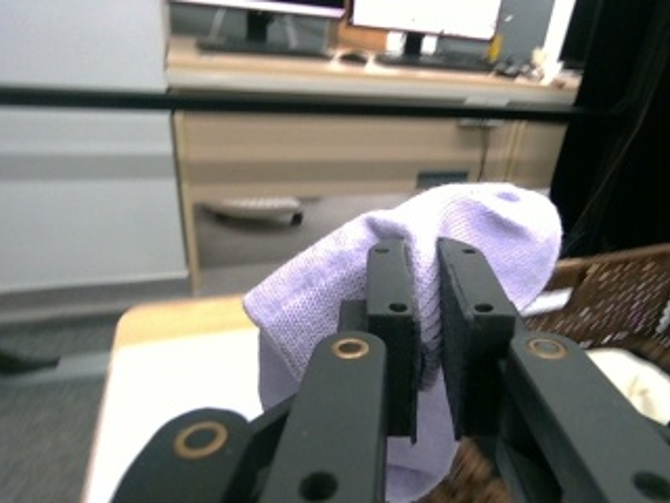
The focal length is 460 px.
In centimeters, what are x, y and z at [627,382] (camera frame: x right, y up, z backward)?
(24.4, -11.0, -35.8)

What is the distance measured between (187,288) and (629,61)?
1629 millimetres

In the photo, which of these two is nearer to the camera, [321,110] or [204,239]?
[321,110]

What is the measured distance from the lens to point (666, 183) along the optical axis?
139.2 centimetres

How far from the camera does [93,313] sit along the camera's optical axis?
145.7 centimetres

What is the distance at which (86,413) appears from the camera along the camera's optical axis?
3.652ft

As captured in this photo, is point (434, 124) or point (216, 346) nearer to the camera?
point (216, 346)

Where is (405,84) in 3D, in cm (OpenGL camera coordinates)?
(23.1, 54.4, -146.8)

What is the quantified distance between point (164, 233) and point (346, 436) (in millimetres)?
1528

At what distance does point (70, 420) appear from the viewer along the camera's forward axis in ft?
3.60

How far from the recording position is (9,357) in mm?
1188

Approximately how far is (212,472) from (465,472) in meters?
0.19

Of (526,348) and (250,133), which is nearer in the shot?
(526,348)

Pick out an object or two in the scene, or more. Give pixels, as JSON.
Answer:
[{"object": "purple sock", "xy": [434, 239]}]

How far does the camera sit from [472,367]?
77 millimetres

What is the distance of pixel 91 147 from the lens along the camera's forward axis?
4.274 ft

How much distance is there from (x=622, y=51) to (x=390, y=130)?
779 millimetres

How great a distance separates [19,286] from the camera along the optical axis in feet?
4.70
